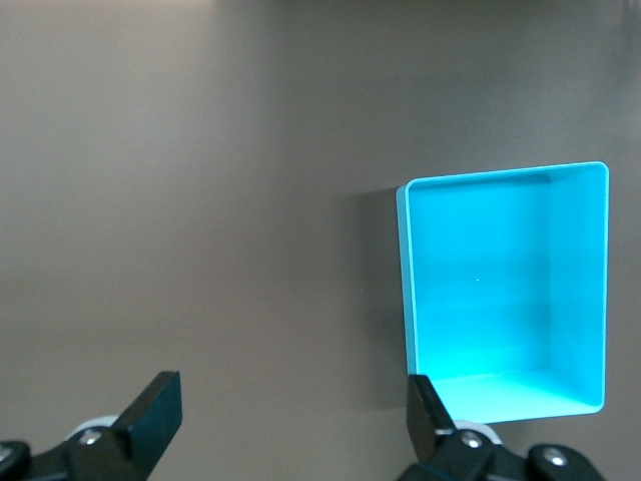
Q: Find the distance between the point at (389, 410) and the camera. I need it in cm.
A: 59
Q: What's the straight distance from the point at (551, 143) over to the blue box at (501, 302)? I need it in cm.
A: 24
Q: What's the length of the vector from the point at (389, 410) to the point at (376, 46)? I need it in cm.
A: 53
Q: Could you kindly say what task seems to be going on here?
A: Possibly reaching for or positioning over a blue container.
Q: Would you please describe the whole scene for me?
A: A bright blue, open rectangular container sits on a plain grey surface, on the right side of the view. Two black gripper fingers reach in from the bottom edge, and one of them overlaps the container's lower left corner. The rest of the surface looks clear.
Q: Work out how far the blue box at (501, 302) is from the camera's viewpoint. I need it in cm.
A: 57
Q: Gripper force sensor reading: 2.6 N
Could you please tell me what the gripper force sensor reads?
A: The gripper force sensor reads 2.6 N.
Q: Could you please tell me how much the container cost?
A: Sorry, the photo can't show that.
